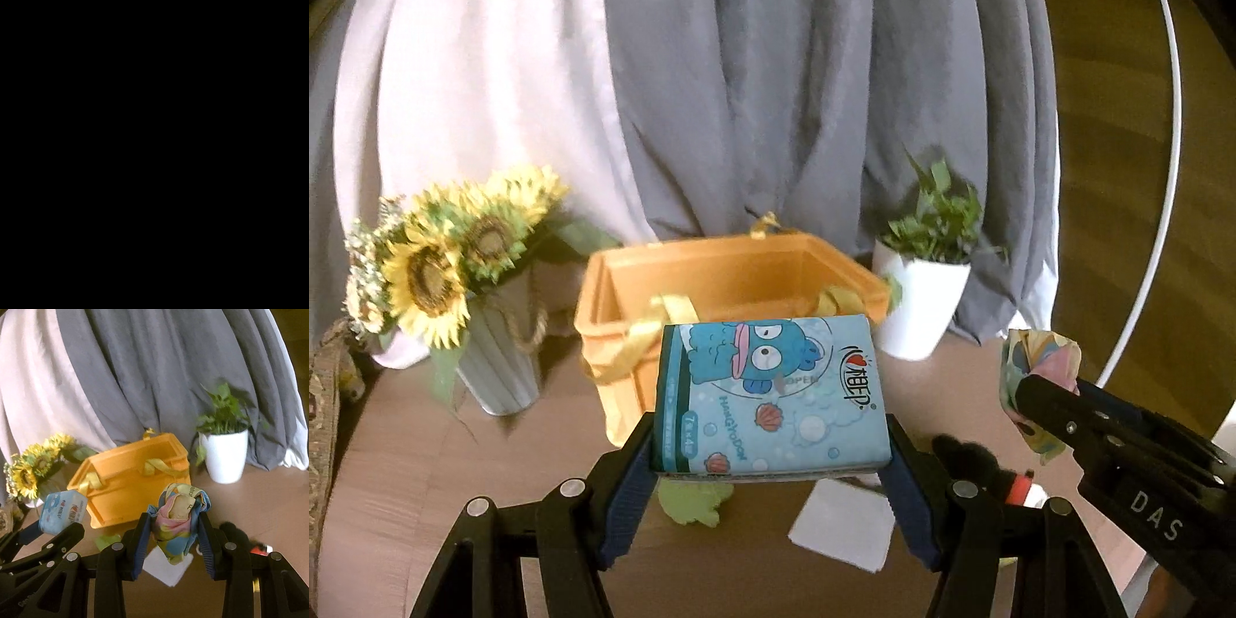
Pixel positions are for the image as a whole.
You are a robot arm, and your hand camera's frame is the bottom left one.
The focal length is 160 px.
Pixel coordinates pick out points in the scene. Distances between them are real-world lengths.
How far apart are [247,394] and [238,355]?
12.1cm

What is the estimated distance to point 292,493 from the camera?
290 millimetres

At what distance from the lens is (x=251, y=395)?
1.200 ft

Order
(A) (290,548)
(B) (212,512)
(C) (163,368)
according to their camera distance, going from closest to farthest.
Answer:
(A) (290,548) → (B) (212,512) → (C) (163,368)

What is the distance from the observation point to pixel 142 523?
10.0 cm

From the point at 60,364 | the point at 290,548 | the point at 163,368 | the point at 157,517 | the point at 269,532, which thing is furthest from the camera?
the point at 60,364

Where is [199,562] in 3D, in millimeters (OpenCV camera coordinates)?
(78, 179, 236)

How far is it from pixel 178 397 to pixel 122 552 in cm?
42.9

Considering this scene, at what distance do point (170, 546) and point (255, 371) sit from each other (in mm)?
463

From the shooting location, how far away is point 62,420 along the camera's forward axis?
0.457 metres

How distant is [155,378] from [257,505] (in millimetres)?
439

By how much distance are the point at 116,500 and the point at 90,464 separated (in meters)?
0.178

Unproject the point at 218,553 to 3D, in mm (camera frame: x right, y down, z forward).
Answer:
(31, 45, 64)

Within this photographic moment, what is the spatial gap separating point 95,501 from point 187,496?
0.299m

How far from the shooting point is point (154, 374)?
0.410 meters

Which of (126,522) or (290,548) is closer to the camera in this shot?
(290,548)

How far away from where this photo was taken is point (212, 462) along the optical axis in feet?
1.309

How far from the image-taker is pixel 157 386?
42.6 centimetres

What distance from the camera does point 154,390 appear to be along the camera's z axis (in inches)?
17.95

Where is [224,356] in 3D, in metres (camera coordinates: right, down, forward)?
(0.184, -0.305, 0.331)

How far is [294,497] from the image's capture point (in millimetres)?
276

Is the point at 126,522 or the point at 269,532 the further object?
the point at 126,522

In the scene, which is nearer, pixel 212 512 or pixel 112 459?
pixel 212 512
